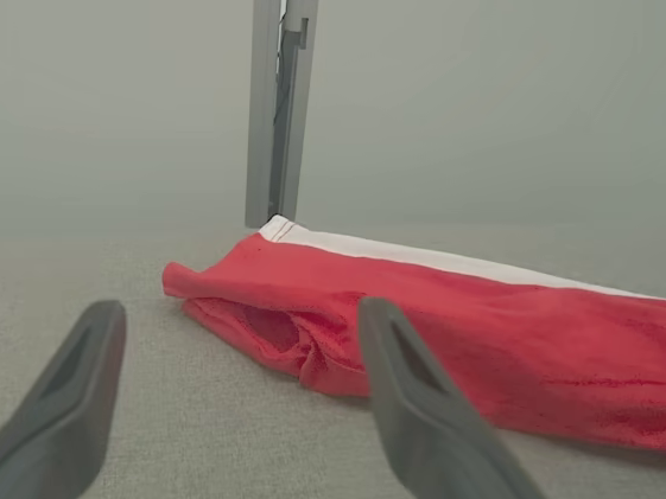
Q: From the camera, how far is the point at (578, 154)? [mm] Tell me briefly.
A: 859 mm or so.
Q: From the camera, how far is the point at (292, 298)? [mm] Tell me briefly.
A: 277 mm or so.
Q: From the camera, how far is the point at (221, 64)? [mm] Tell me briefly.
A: 672 mm or so.
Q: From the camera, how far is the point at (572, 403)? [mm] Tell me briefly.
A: 253 mm or so.
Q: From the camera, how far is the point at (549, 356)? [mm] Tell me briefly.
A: 255 mm or so.
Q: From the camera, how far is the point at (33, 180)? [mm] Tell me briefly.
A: 671 mm or so.
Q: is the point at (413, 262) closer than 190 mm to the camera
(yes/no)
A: no
